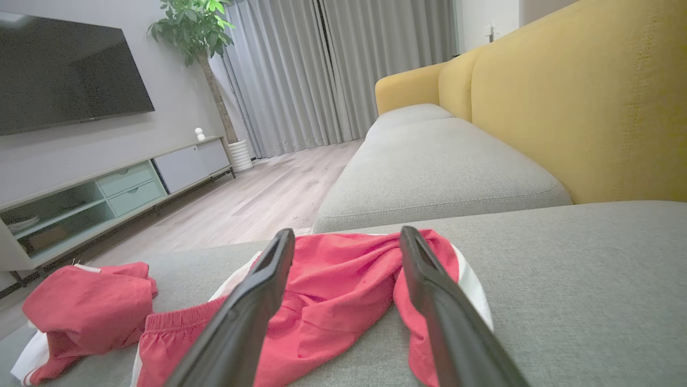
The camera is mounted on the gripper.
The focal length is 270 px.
From the viewpoint of this photo, the spot at (370, 273) is 238 millimeters away.
In this image, the depth of the spot at (205, 279) is roughly 386 millimeters.
The real-world distance between the spot at (370, 273) and the spot at (400, 79) is approximately 2684 millimeters.
In this image, the depth of the spot at (435, 33) is roughly 2974 millimeters.
